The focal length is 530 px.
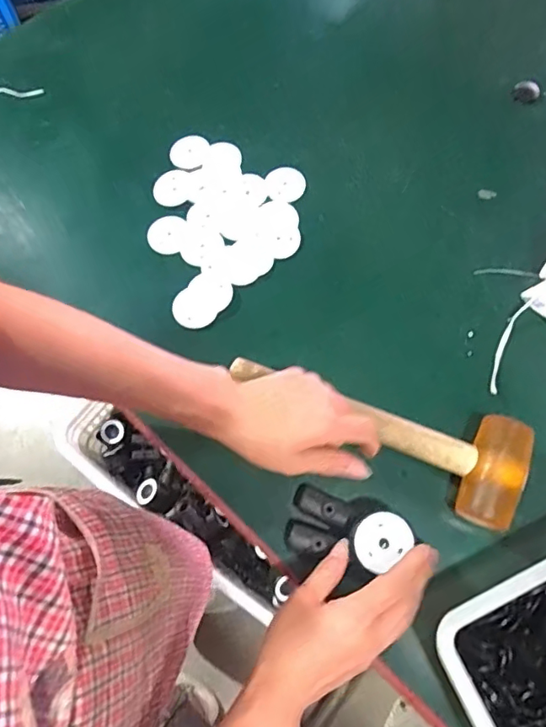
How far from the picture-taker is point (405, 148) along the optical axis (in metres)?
0.64

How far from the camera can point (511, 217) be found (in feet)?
1.97

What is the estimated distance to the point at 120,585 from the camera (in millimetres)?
472

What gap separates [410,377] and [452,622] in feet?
0.75

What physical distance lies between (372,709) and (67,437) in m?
0.84

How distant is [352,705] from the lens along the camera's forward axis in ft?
3.73

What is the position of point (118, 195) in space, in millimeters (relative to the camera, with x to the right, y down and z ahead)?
(-181, -196, 621)

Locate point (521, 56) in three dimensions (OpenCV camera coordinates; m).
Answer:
(0.331, -0.409, 0.691)

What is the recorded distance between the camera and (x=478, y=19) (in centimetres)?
72.4

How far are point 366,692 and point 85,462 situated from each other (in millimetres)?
766

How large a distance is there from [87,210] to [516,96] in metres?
0.56

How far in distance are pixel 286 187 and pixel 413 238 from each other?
0.519ft

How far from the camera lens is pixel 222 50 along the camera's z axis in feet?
2.35

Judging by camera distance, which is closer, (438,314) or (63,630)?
(63,630)

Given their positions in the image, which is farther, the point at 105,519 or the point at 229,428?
the point at 105,519

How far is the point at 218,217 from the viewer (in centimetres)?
60.4

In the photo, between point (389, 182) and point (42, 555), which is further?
point (389, 182)

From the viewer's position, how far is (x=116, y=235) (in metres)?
0.60

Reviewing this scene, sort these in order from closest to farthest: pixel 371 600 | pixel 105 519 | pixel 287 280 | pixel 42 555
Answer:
pixel 42 555
pixel 371 600
pixel 105 519
pixel 287 280

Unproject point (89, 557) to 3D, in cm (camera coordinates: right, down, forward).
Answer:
(-15.5, 16.4, 45.9)

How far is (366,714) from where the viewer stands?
3.669 feet

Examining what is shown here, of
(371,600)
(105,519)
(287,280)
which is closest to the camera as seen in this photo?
(371,600)

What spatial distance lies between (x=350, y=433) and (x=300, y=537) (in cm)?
11.5
